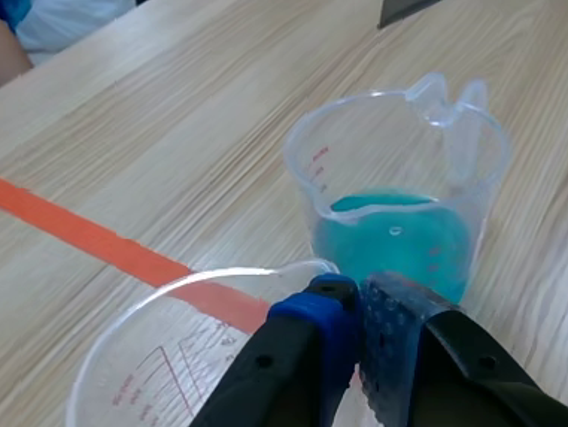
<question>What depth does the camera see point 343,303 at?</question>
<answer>approximately 107 mm</answer>
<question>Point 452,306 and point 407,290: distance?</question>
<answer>approximately 11 mm</answer>
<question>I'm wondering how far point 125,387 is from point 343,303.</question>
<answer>approximately 115 mm</answer>
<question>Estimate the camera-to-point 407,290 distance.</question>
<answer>approximately 105 mm</answer>
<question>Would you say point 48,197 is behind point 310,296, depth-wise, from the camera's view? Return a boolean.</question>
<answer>true</answer>
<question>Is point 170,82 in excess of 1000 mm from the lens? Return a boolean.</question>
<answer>false</answer>
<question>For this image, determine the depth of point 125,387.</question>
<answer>approximately 193 mm</answer>
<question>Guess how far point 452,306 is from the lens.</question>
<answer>approximately 96 mm</answer>
